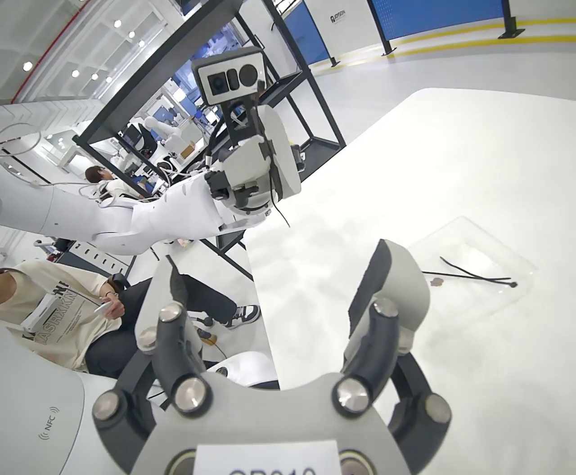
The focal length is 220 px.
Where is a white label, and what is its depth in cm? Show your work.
Pixel: (300, 457)
Edges: (196, 457), (339, 457)
Apparent size = 339 - 196 = 143 px
Actual size ≈ 3.3 cm
Distance from the camera = focal length · actual size / apparent size = 220 · 3.3 / 143 = 5.1 cm
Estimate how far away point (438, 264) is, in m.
0.262
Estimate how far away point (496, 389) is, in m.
0.175
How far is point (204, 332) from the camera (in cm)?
136.9
